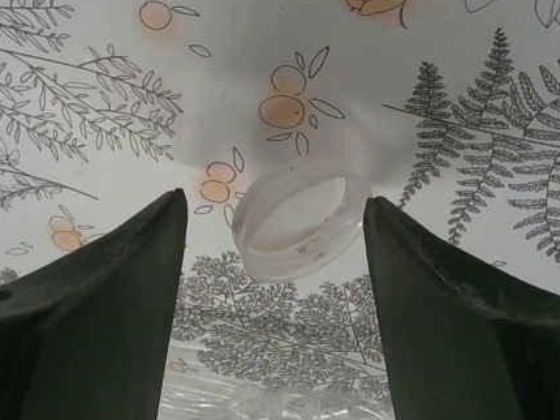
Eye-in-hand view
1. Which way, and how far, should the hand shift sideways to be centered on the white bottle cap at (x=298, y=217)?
8 mm right
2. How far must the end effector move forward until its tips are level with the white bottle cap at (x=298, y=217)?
6 mm
